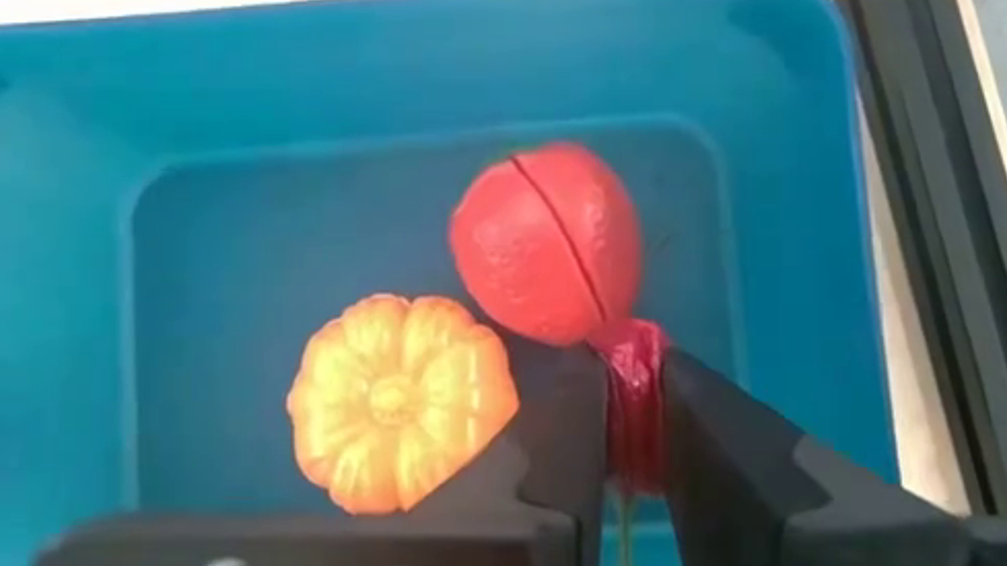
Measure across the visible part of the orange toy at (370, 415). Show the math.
Actual span ≈ 5.1 cm
Endpoints: (301, 472), (481, 324)
Apparent span = √((481 − 301)² + (472 − 324)²) = 233 px
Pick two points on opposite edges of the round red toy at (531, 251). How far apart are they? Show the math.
Actual span ≈ 4.3 cm
Endpoints: (459, 271), (638, 223)
Apparent span = √((638 − 459)² + (271 − 223)²) = 185 px
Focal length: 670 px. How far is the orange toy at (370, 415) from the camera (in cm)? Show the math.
Depth = focal length × actual span / apparent span = 670 × 5.1 / 233 = 14.7 cm
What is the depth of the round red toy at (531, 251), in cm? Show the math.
Depth = focal length × actual span / apparent span = 670 × 4.3 / 185 = 15.6 cm
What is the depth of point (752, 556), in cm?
6.5
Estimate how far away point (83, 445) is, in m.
0.166
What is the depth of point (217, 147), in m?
0.182
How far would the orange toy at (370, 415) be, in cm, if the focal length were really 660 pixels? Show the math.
Depth = focal length × actual span / apparent span = 660 × 5.1 / 233 = 14.4 cm
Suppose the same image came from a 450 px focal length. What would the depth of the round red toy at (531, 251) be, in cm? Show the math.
Depth = focal length × actual span / apparent span = 450 × 4.3 / 185 = 10.5 cm
